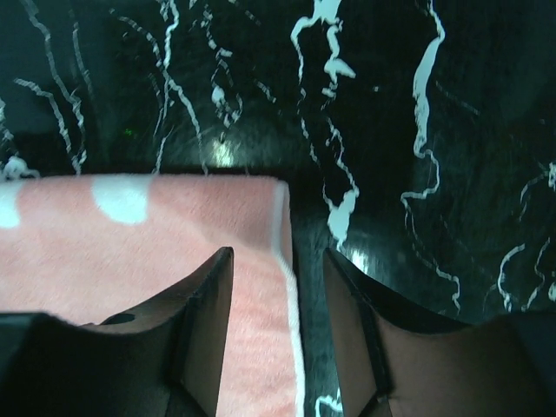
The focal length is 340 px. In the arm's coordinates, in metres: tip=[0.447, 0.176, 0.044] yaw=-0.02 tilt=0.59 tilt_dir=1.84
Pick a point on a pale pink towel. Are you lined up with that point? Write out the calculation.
Pale pink towel: at (91, 245)
Spot straight below the gripper: (287, 236)
Error right in the picture ≈ -0.112 m
Error up in the picture ≈ -0.011 m
Picture right, in the arm's axes = (cos(yaw), sin(yaw)) = (cos(-0.02), sin(-0.02)) = (1.000, -0.020)
Picture up, in the arm's axes = (-sin(yaw), cos(yaw)) = (0.020, 1.000)
Move = error right × picture right + error up × picture up = -0.112 × (1.000, -0.020) + (-0.011) × (0.020, 1.000) = (-0.112, -0.009) m
Goal = tip + move = (0.447, 0.176) + (-0.112, -0.009) = (0.335, 0.167) m
Length of the move = √((-0.112)² + (-0.009)²) = 0.112 m
Lined up (within 0.02 m)? 0.112 ≥ 0.02, so no
